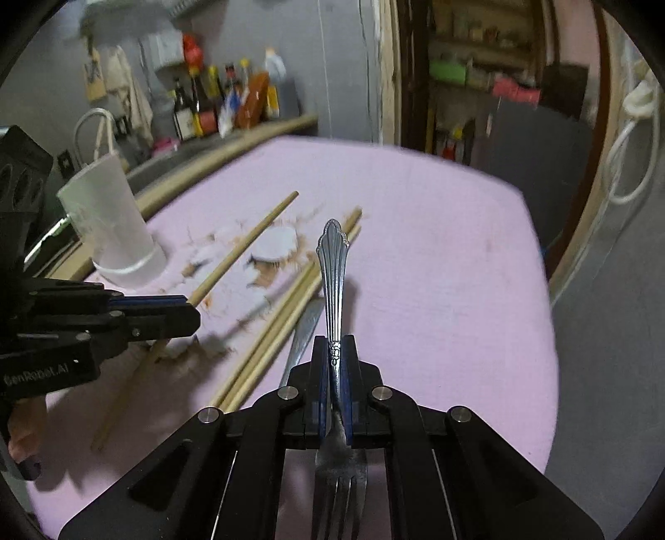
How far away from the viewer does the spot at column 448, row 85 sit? Estimated at 128.0 centimeters.
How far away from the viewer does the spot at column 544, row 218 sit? Estimated at 85.0 centimeters.
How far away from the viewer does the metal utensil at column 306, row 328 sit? Estimated at 16.3 centimeters.
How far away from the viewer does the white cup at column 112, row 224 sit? Estimated at 16.7 centimeters.
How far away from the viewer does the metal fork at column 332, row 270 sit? Estimated at 12.5 centimeters.
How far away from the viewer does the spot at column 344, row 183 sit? Estimated at 29.7 centimeters.
